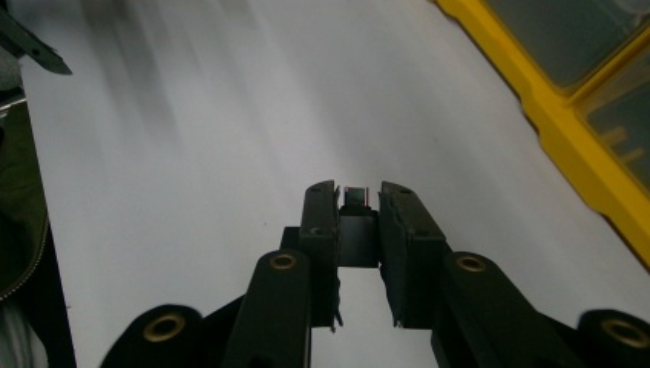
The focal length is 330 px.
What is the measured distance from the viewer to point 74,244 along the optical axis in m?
0.218

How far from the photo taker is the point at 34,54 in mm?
172

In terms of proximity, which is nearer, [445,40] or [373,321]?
[373,321]

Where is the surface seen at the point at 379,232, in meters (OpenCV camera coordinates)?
(0.015, 0.014, 0.093)

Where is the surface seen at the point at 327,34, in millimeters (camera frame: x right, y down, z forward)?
(2, -117, 260)

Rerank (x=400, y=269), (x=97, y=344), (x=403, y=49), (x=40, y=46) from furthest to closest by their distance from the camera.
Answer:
(x=403, y=49) → (x=97, y=344) → (x=40, y=46) → (x=400, y=269)

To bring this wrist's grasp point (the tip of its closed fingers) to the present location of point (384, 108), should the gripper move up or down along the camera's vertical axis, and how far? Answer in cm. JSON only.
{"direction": "up", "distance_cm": 6.0}

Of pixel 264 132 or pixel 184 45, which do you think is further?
pixel 184 45

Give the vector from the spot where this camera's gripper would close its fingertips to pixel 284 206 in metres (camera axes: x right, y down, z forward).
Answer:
(-0.035, 0.008, 0.105)

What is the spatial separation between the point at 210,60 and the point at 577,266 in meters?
0.286

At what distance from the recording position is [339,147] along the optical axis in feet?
0.750

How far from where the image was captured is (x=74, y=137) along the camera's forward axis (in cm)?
24.4

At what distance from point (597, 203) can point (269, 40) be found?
0.249m

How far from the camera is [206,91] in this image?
0.250m

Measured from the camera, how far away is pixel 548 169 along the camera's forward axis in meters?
0.215

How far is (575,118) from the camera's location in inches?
7.73

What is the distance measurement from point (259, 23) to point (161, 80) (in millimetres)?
89

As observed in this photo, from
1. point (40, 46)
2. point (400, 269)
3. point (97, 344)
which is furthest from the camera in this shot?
point (97, 344)

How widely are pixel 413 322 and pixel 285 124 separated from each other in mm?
184

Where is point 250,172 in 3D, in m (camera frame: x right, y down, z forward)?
(-0.050, -0.008, 0.227)

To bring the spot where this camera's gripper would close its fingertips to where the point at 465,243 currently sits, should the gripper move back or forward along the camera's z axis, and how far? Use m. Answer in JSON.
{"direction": "forward", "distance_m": 0.091}

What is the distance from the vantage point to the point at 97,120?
24.7 cm

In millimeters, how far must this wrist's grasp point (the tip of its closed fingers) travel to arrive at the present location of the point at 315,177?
112

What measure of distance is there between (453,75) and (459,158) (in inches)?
2.55

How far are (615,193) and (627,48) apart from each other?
0.251ft

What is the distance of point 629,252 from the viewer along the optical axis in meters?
0.196

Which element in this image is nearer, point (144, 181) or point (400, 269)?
point (400, 269)
